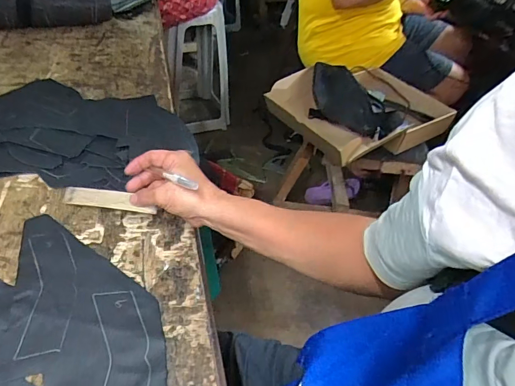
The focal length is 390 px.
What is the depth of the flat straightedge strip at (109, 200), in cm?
47.9
